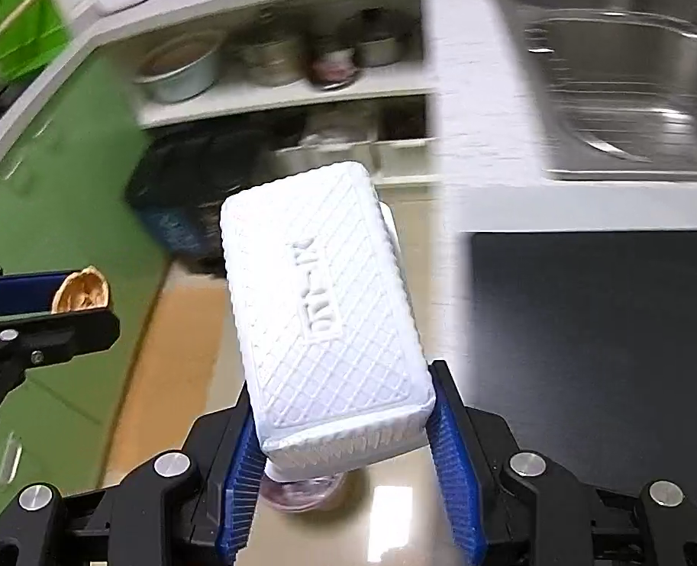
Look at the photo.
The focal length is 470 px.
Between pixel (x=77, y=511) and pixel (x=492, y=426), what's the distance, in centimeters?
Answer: 8.5 cm
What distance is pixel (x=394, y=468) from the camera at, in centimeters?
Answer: 101.4 cm
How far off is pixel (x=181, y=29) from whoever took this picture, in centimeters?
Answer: 131.8 cm
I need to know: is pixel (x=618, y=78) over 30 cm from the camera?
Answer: Yes
